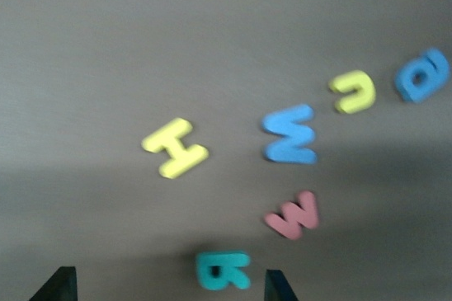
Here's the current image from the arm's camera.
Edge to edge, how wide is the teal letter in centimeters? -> 3.0
